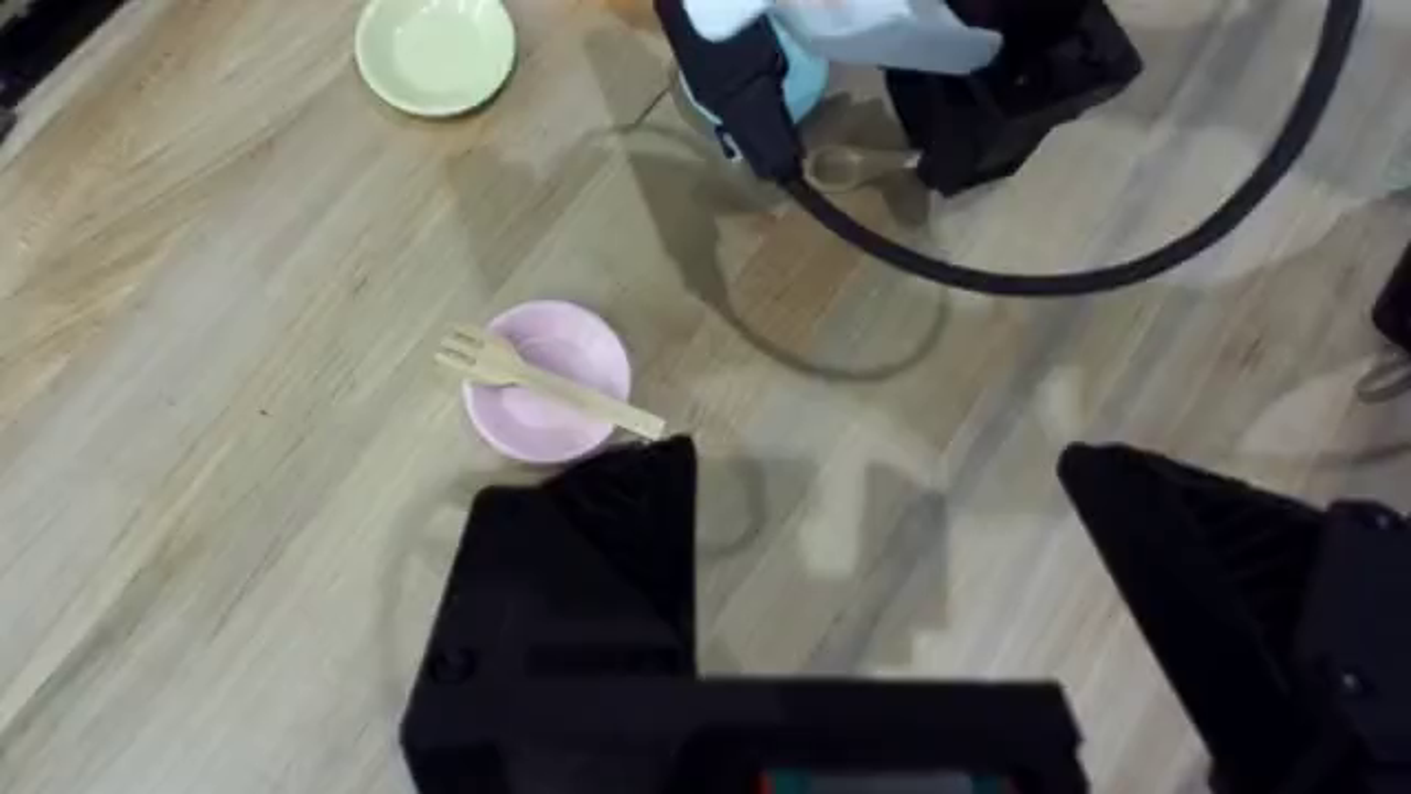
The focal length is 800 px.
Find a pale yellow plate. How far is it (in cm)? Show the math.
Location: (437, 49)
Edge pixels: (356, 59), (516, 59)
Size in the image = 516 - 356 = 160 px
True size ≈ 8.0 cm
Depth = focal length * true size / size in the image = 800 * 8.0 / 160 = 40.0 cm
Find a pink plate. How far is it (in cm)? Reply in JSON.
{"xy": [512, 415], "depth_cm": 38.7}
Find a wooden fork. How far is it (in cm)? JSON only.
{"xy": [543, 384], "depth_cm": 38.0}
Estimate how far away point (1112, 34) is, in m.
0.290
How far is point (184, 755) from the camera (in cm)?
35.3
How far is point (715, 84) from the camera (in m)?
0.241
